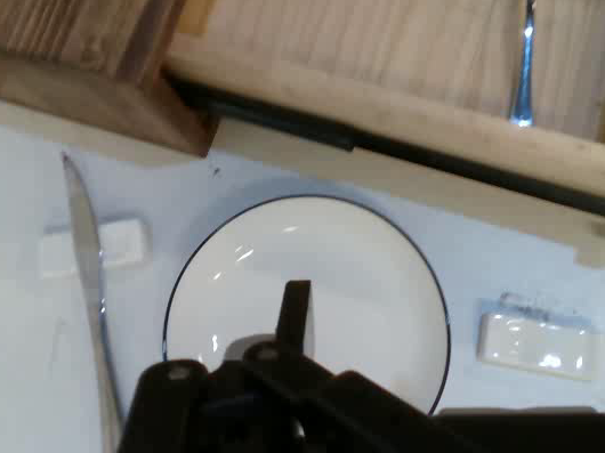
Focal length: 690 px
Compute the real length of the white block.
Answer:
0.073 meters
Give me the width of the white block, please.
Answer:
0.031 meters
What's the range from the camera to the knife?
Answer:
0.484 meters
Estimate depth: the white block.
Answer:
0.440 meters
